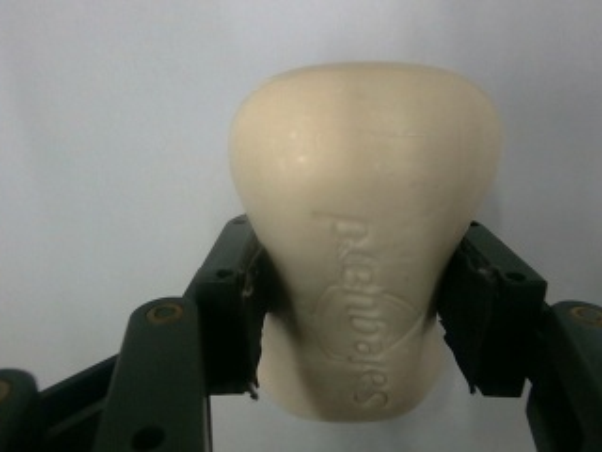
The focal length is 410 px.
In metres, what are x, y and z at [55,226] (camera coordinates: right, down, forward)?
(-0.082, 0.000, 0.138)

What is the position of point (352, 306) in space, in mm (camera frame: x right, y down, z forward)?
(9, 14, 72)

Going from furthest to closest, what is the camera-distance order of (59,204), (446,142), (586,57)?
(59,204) > (586,57) > (446,142)

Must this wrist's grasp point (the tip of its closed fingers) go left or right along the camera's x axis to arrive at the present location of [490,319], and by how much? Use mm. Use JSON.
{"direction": "right", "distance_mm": 21}

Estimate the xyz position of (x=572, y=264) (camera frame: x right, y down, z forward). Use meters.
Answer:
(0.086, 0.012, 0.126)

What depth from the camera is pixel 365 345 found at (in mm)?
75

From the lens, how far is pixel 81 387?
0.199 feet

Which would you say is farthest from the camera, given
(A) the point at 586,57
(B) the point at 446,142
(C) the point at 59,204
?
(C) the point at 59,204

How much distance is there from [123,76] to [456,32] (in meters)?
0.102

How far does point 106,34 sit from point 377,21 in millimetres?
82

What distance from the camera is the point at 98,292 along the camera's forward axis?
5.52 inches

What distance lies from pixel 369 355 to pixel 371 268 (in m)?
0.020

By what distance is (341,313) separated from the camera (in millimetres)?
73

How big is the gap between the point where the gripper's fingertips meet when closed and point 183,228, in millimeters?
54

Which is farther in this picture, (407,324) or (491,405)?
(491,405)

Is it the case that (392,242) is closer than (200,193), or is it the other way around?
(392,242)

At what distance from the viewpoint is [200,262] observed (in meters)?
0.136

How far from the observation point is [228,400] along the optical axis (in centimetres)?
14.3

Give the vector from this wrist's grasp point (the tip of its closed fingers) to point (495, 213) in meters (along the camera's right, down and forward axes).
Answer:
(0.049, -0.010, 0.013)

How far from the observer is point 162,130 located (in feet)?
0.425

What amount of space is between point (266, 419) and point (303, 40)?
0.125 m

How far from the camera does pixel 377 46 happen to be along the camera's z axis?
0.120 metres

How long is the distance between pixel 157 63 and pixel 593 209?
0.142 meters

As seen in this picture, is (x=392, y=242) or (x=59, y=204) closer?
(x=392, y=242)

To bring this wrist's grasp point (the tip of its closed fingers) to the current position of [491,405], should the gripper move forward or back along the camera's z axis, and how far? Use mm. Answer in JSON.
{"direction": "forward", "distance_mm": 24}

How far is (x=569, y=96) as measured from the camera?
0.388 ft

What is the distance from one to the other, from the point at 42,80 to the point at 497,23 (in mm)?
140
